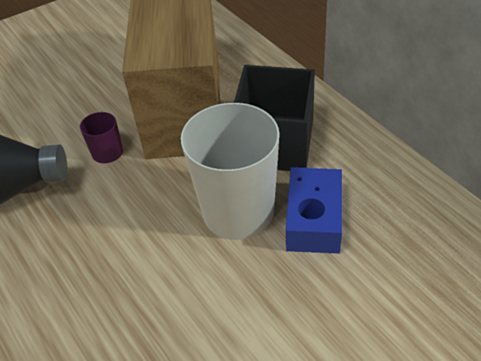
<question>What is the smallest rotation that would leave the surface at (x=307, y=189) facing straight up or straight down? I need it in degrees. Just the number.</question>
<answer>0</answer>
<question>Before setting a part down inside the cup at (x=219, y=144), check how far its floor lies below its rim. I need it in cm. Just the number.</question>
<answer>8.1</answer>
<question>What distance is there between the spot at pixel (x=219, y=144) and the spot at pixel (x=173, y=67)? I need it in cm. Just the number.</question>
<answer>6.9</answer>
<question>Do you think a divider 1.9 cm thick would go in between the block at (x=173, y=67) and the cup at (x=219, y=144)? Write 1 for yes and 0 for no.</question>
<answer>1</answer>
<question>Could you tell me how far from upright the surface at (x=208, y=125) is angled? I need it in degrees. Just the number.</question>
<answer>4</answer>
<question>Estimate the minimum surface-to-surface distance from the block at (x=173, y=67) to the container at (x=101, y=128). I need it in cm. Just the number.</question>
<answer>1.9</answer>
